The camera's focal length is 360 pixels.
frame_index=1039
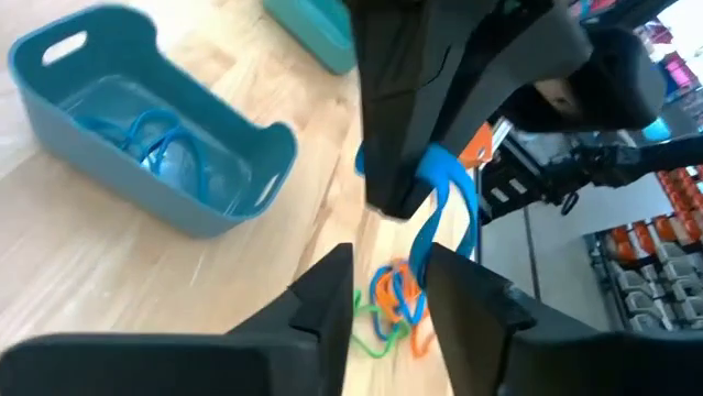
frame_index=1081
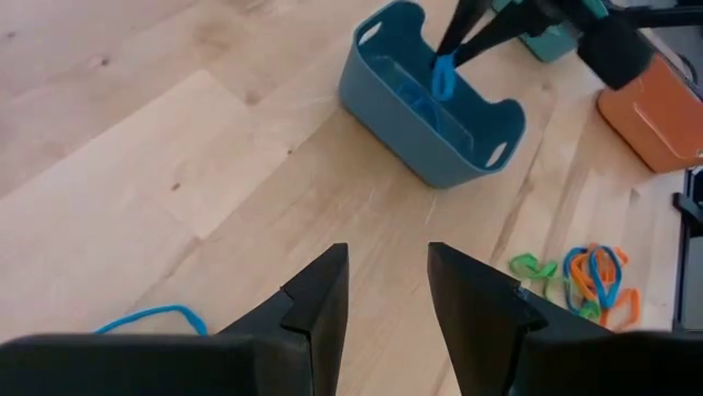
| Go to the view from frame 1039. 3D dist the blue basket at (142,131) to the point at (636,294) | 380.9 centimetres |
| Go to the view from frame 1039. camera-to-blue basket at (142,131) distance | 26.3 centimetres |
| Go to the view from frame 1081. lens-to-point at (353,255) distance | 26.4 centimetres |
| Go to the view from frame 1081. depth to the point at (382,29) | 30.9 centimetres |
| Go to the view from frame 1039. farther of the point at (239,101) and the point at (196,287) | the point at (239,101) |
